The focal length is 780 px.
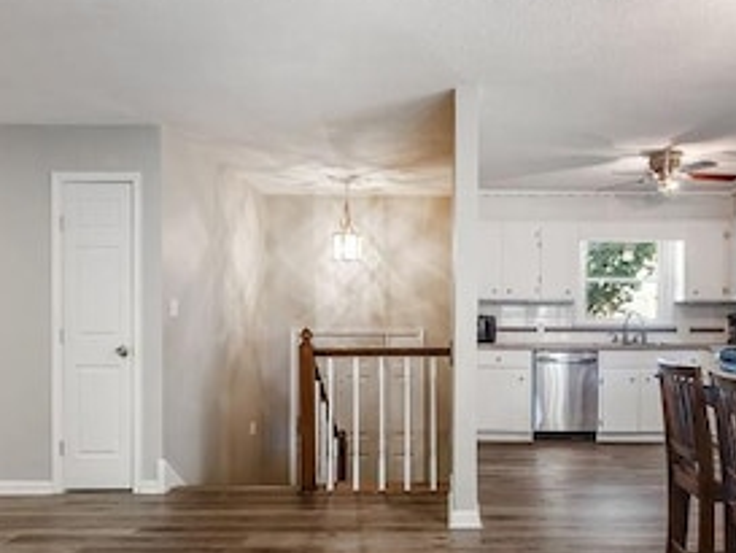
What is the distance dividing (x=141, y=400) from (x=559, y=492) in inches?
111

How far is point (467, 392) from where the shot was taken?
4179 mm

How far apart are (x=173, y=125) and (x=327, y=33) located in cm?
207

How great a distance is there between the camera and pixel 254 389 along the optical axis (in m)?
7.44

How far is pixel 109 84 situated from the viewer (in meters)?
4.46

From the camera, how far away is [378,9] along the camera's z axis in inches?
129

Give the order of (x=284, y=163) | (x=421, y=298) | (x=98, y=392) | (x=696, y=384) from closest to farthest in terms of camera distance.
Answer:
(x=696, y=384), (x=98, y=392), (x=284, y=163), (x=421, y=298)

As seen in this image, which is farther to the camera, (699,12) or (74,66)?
(74,66)

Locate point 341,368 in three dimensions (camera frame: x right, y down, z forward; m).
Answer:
(-0.24, 0.93, 7.74)

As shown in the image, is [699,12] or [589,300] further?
[589,300]

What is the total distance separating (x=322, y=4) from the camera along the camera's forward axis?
10.6 feet

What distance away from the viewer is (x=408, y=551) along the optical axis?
368cm

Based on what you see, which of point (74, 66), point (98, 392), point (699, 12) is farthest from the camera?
point (98, 392)

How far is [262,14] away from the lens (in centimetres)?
337

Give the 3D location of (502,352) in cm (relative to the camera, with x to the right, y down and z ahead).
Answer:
(123, 70, 688)

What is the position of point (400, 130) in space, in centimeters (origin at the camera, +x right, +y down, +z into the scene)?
(24, -94, 526)

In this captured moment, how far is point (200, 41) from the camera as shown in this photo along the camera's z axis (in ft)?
12.2

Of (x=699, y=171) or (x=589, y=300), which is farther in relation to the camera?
(x=589, y=300)

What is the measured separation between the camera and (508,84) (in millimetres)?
4190

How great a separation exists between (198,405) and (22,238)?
164cm

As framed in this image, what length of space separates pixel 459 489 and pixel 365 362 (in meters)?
3.60

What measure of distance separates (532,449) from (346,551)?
3185mm

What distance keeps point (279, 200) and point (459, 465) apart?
4398 millimetres
